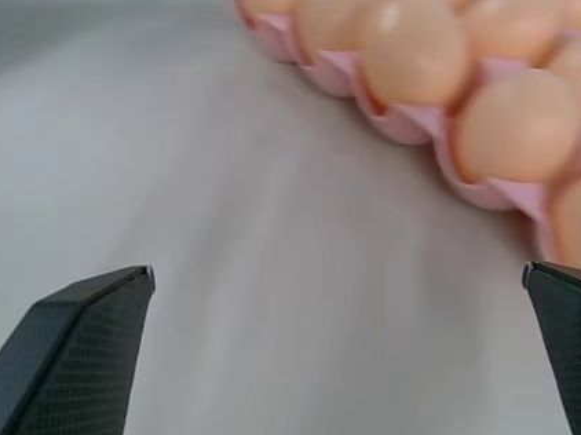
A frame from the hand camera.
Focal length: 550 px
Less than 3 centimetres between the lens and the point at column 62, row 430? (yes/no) no
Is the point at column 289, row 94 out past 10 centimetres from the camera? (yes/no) yes
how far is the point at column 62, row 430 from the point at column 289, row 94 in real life 20.9 centimetres
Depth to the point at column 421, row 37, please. 19.0 centimetres
